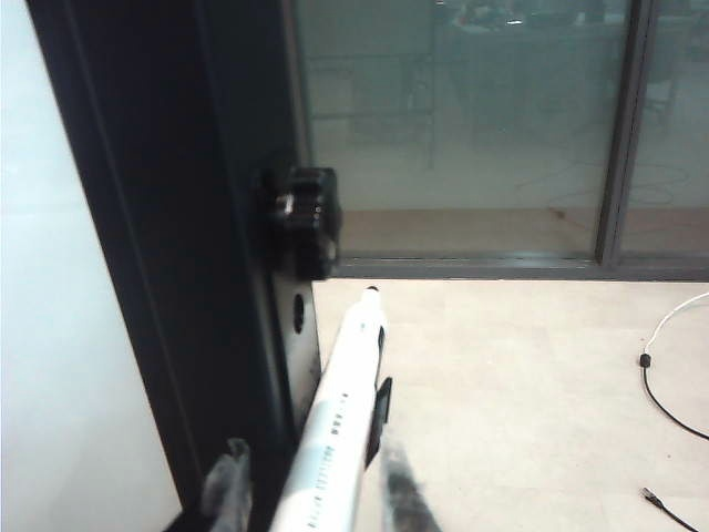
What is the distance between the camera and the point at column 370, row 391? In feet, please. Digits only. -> 0.4
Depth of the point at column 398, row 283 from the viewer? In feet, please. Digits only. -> 6.1
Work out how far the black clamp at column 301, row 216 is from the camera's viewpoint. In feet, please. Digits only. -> 0.3
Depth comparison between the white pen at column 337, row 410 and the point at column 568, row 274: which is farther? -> point at column 568, row 274
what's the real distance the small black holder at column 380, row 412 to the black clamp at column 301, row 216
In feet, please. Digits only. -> 0.2
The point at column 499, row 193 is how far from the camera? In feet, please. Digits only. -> 5.7
